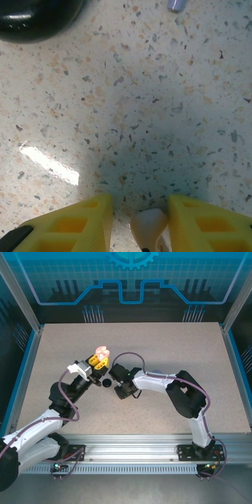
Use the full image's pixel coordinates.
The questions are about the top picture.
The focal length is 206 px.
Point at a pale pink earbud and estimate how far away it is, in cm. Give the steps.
Position in the image: (149, 224)
Edges: (131, 229), (163, 229)
Span in pixels = 163 - 131 = 32 px
Actual span ~ 1.4 cm
Distance from the camera = focal length * actual span / span in pixels = 206 * 1.4 / 32 = 9.0 cm
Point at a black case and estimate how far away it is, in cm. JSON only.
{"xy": [20, 18], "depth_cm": 6.7}
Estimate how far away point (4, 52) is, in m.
0.085
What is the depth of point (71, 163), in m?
0.092
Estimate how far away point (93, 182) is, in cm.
9.3
